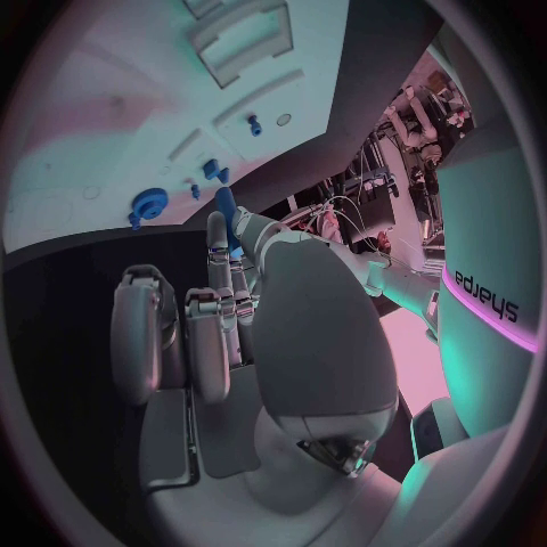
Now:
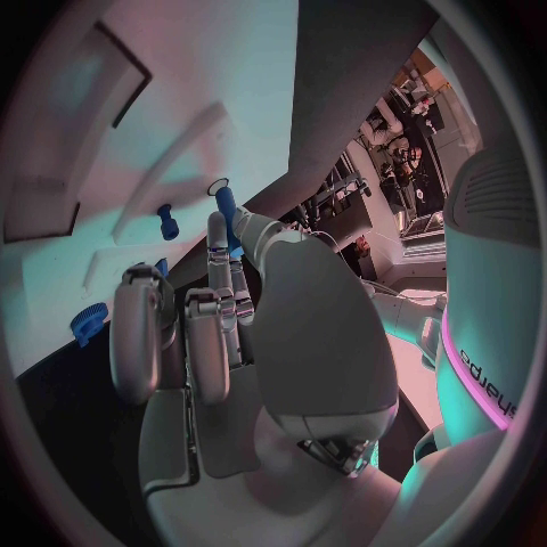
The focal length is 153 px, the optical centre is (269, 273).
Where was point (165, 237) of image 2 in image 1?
[251, 135]
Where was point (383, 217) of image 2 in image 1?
[408, 221]
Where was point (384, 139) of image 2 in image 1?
[418, 142]
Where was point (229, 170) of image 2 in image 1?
[290, 114]
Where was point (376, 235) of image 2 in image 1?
[398, 239]
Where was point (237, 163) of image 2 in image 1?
[296, 111]
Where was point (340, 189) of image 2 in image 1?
[367, 180]
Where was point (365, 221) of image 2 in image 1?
[389, 218]
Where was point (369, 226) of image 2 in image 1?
[392, 223]
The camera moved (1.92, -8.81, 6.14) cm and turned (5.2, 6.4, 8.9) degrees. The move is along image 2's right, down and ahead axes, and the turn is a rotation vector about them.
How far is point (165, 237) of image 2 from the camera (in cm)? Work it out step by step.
In image 1: (251, 135)
Lens distortion: too large to triangulate
Estimated depth ≈ 9.7 cm
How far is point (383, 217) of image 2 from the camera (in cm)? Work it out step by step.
In image 1: (408, 221)
Lens distortion: too large to triangulate
Estimated depth ≈ 257.6 cm
